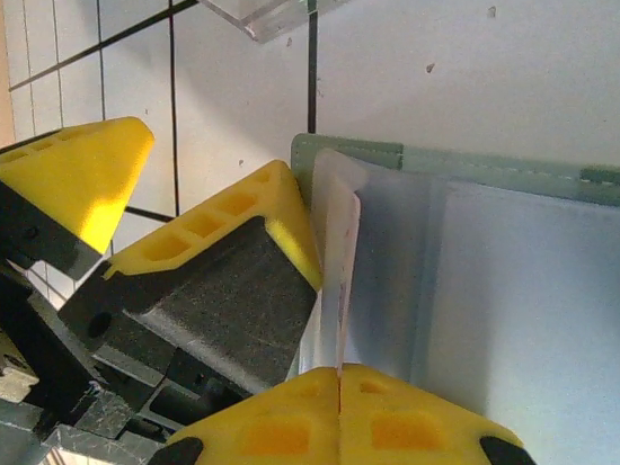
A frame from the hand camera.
Camera-to-credit card at (334, 284) range? Roughly is fine.

about 13 cm

am i right that the spot at (327, 389) is further from camera than the spot at (78, 215)
Reply YES or NO.

NO

Is the spot at (77, 278) nearer the camera than the spot at (388, 178), or is it the reverse?

the spot at (388, 178)

What's the distance from my viewpoint to the spot at (315, 396)? Roughly is fine.

about 8 cm

Is the camera closer to the spot at (210, 65) than to the spot at (355, 297)? Reply YES or NO.

NO

How far apart, point to point, are the credit card at (334, 284) and the spot at (210, 65)? Roughly is fine.

about 11 cm

Give the 3D distance separating the spot at (355, 297) and the spot at (315, 396). Roughly is fine.

about 6 cm

